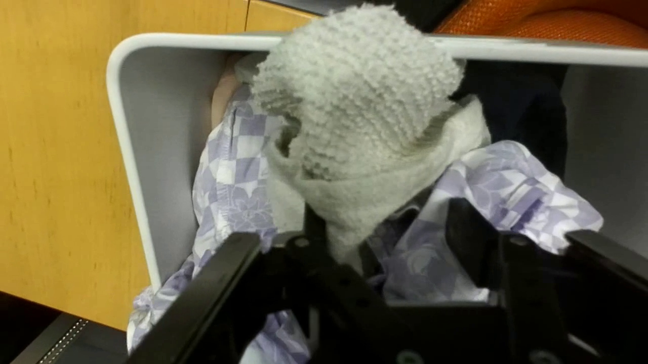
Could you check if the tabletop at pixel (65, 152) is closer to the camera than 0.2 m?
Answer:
no
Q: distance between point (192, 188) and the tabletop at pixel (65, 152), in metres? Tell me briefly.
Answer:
They're about 0.248 m apart.
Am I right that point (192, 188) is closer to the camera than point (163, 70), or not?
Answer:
no
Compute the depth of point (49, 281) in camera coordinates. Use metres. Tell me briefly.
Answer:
It's roughly 0.506 m from the lens.
